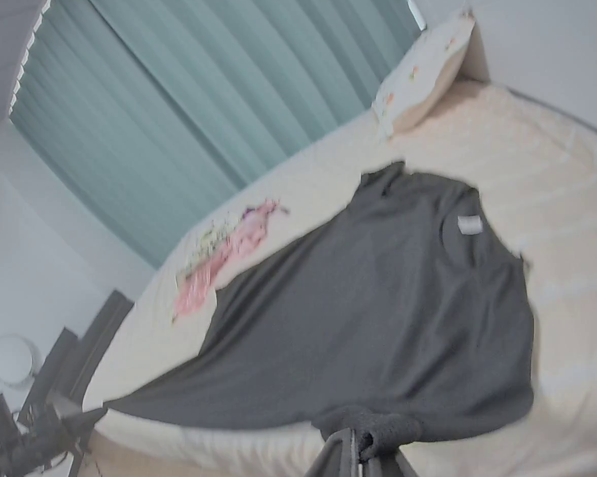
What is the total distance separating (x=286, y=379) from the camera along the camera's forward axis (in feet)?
1.007

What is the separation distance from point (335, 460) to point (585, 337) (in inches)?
8.81

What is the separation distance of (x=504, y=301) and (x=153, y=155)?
2.392 metres

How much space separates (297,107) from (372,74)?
508 mm

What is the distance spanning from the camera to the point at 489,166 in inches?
14.78

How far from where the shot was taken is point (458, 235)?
0.295m

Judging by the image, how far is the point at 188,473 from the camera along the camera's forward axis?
816 mm

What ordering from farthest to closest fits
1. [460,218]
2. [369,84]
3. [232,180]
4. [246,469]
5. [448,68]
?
[232,180], [369,84], [448,68], [246,469], [460,218]

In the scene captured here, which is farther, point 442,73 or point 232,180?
point 232,180

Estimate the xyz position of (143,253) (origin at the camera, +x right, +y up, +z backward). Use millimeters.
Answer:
(-1682, -108, -2732)

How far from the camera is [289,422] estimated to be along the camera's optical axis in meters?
0.258

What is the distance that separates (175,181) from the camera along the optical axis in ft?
7.038

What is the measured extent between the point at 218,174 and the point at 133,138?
77.2cm

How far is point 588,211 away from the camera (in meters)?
0.193

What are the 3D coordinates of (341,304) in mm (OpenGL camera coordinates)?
(57, -87, -338)

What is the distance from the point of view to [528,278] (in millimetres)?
192

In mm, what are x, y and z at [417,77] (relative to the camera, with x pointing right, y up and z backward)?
(302, 463, -646)

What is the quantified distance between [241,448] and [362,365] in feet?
0.752

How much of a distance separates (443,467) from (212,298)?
65.1cm

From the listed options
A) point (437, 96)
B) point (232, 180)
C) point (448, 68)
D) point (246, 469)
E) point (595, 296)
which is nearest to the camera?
point (595, 296)

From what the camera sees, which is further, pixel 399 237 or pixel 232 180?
pixel 232 180

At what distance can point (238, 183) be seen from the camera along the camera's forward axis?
6.865 ft

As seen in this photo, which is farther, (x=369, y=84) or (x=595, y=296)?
(x=369, y=84)
